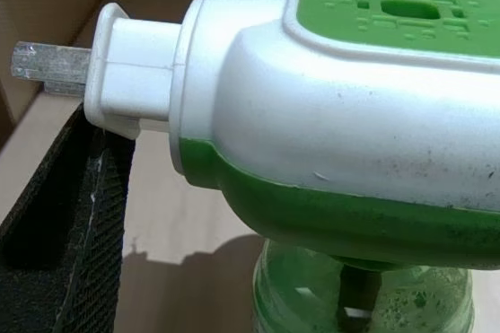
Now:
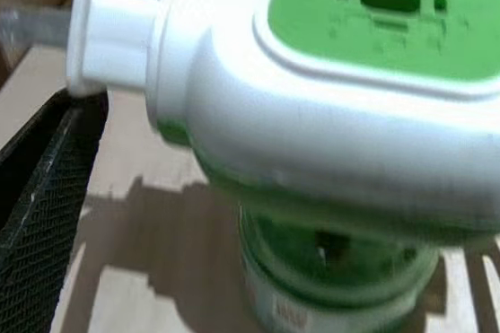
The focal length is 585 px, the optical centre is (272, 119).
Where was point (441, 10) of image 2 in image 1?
moved
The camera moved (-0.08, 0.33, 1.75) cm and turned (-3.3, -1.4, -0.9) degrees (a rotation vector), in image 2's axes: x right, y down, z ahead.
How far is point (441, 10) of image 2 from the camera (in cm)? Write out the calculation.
In image 1: it moved, so can't triangulate
Depth by eye ~ 9.0 cm
